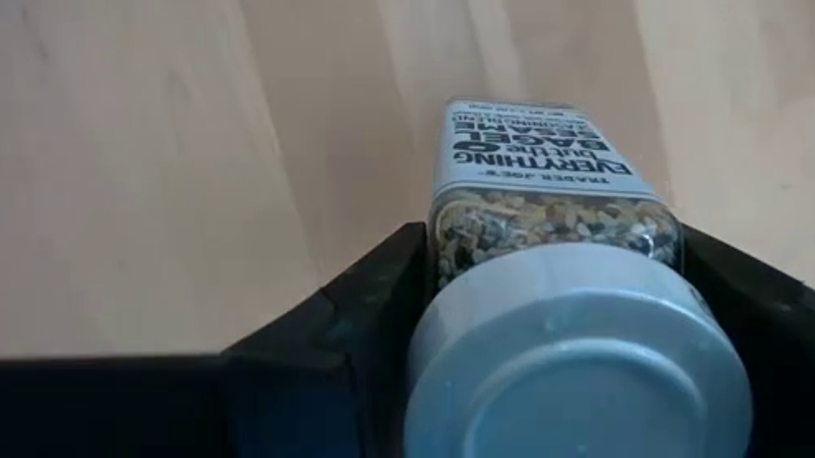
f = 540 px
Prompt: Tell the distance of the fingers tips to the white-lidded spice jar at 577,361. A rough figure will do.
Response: 5cm

